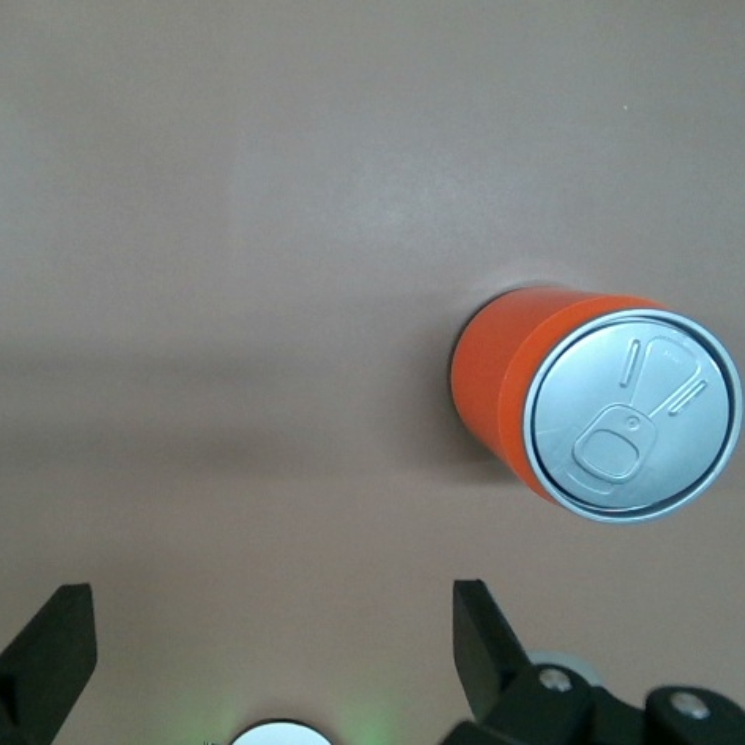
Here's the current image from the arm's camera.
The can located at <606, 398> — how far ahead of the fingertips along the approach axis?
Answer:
About 28.3 cm.
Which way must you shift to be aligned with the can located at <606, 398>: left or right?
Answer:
The answer is right.
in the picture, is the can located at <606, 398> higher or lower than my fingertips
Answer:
In the picture, the can located at <606, 398> appears higher than the fingertips.
